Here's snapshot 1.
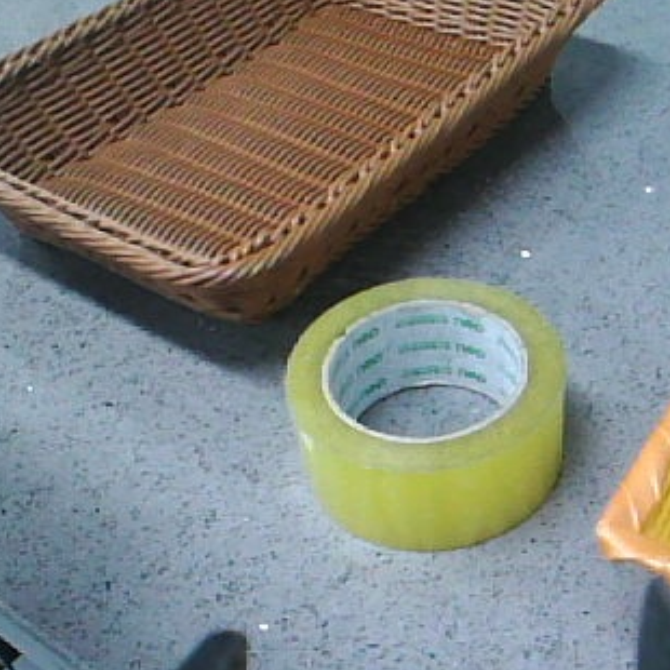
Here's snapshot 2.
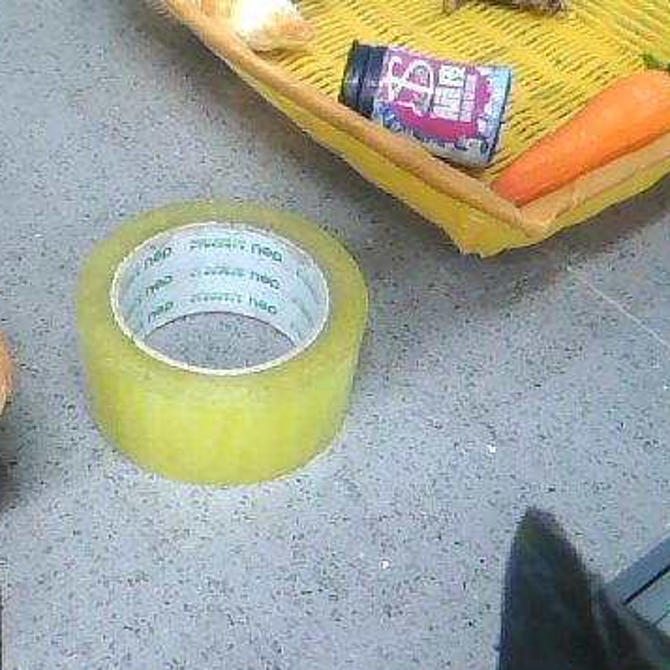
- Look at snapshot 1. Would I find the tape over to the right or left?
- right
